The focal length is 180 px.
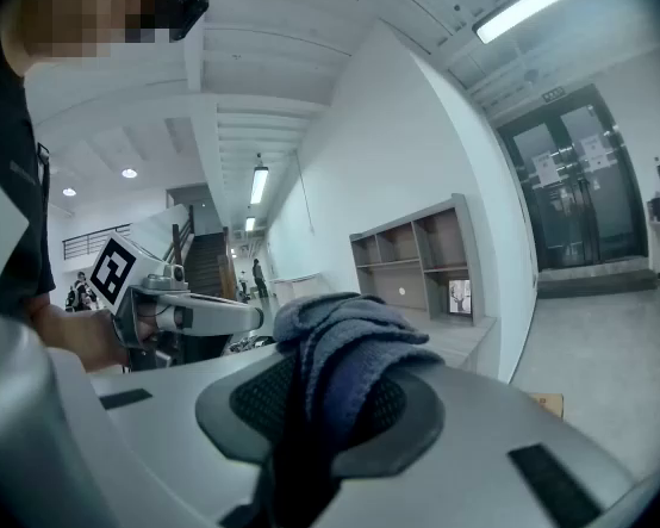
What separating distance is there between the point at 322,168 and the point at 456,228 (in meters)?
1.589

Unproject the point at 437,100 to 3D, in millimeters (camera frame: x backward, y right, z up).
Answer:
(-678, 595, 878)

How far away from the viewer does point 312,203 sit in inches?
88.66

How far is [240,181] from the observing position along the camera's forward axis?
286.1 centimetres

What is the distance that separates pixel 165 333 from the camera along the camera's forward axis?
0.473 feet

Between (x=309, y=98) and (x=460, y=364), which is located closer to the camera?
(x=460, y=364)

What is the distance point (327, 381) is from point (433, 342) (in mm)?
793

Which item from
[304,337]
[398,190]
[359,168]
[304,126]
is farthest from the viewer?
[304,126]

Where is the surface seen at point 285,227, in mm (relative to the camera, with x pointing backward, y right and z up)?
(-3449, -884, 729)

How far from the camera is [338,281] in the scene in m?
2.019

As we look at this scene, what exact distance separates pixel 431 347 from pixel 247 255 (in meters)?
5.196

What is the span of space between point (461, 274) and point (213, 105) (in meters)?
2.286

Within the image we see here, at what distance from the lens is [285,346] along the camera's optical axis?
0.312 feet

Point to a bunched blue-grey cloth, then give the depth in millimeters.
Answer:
(341, 349), 84 millimeters

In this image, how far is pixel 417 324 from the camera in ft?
2.945

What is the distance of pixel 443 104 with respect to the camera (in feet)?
2.172

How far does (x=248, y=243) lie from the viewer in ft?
15.592

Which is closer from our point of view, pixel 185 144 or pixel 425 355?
pixel 425 355
